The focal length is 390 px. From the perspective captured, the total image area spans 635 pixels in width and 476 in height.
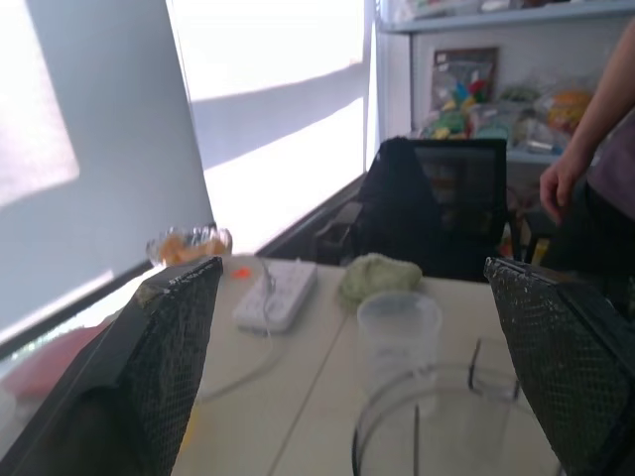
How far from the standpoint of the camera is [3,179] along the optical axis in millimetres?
632

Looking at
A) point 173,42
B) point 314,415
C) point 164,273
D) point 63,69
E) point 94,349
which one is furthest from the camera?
point 173,42

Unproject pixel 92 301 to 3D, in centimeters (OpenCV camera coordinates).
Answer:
(-44.6, 12.5, 77.1)

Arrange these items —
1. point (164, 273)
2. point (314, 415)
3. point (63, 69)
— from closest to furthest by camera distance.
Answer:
point (164, 273) → point (314, 415) → point (63, 69)

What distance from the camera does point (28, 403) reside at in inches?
16.84

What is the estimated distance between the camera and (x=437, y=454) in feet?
1.226

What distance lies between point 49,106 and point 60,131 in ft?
0.145

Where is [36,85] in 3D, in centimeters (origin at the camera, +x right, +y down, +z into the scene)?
(-48.3, -26.5, 66.3)

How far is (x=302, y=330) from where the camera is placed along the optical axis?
572mm

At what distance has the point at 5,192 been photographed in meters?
0.637

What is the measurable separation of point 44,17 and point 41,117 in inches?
6.66

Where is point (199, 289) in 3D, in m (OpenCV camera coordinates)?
(-0.026, 0.011, 0.086)

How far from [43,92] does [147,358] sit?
2.649 feet

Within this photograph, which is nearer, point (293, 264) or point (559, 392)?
point (559, 392)

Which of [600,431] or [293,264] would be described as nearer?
[600,431]

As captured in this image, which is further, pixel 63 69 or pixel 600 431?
pixel 63 69

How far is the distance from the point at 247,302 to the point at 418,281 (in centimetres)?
29.1

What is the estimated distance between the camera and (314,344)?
543 millimetres

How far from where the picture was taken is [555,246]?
788mm

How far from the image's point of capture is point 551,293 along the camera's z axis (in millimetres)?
75

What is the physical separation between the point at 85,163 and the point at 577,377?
0.866 meters

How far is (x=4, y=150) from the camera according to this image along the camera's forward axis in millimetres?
630
